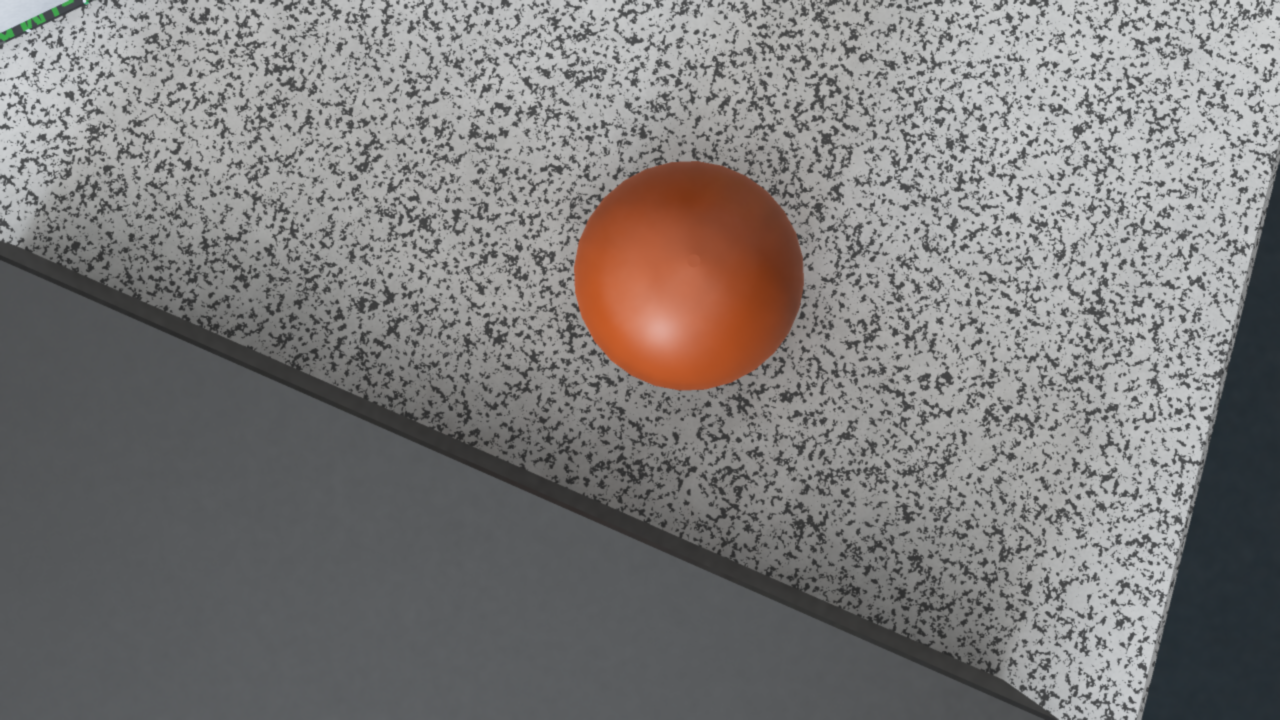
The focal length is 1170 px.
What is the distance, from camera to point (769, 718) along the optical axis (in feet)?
0.70

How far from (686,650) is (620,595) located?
0.052 feet

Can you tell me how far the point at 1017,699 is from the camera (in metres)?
0.22

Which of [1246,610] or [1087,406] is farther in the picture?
[1246,610]

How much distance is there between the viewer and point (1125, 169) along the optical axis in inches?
10.15

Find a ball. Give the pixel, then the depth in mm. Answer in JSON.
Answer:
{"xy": [688, 275], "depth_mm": 211}

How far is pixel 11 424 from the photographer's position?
0.22 meters

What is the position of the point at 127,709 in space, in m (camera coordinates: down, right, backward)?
(0.064, -0.094, -0.214)

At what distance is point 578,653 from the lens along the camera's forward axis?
215mm

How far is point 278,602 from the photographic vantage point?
0.706 ft

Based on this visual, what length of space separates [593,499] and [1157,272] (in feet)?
0.44

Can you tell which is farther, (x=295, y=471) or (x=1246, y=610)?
(x=1246, y=610)

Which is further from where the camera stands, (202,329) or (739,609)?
(202,329)

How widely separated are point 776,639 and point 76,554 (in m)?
0.13

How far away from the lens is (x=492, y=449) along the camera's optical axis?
0.25 m

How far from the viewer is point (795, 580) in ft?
0.83

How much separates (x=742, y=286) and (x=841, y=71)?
0.07 metres

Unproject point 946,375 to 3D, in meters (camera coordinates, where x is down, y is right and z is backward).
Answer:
(0.003, 0.067, -0.255)
